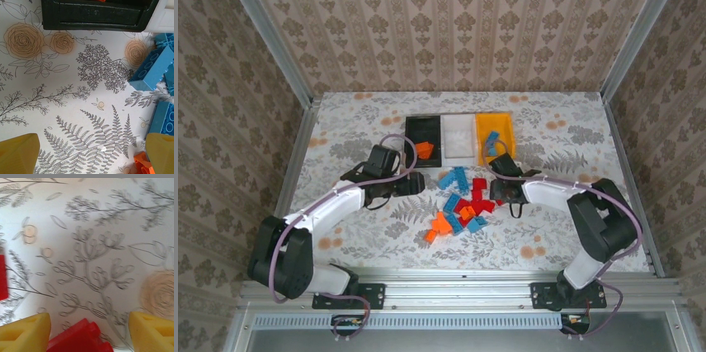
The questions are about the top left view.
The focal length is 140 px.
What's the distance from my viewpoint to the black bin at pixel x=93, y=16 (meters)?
Somewhere near 0.143m.
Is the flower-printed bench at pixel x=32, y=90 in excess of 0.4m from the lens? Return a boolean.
False
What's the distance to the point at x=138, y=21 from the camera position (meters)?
Estimated at 0.159m.
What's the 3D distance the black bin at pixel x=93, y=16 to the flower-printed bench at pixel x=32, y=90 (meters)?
Estimated: 0.103m.
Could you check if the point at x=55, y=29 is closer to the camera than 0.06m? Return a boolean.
False
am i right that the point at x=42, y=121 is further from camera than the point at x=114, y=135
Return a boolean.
False
